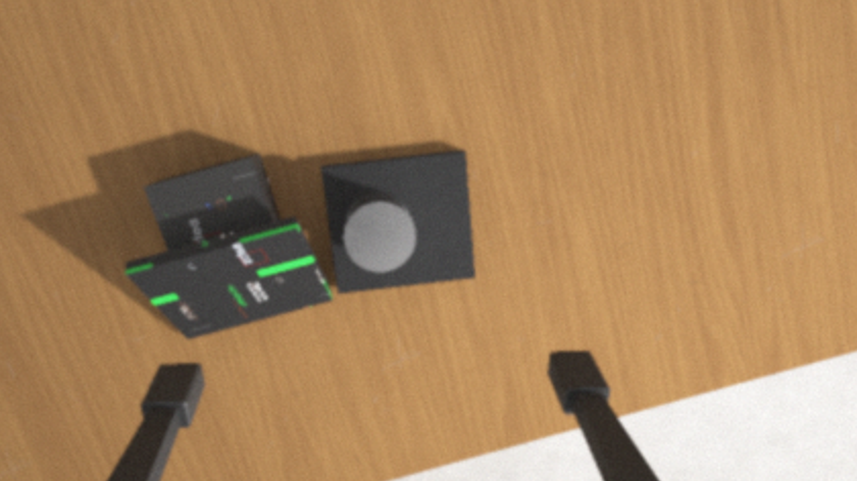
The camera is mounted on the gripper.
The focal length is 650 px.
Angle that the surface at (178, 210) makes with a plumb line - 90 deg
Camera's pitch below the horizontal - 76 deg
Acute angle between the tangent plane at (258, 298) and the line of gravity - 50 deg
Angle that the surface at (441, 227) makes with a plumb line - 90 deg
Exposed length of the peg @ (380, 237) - 3.7 cm
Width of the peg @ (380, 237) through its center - 3.9 cm
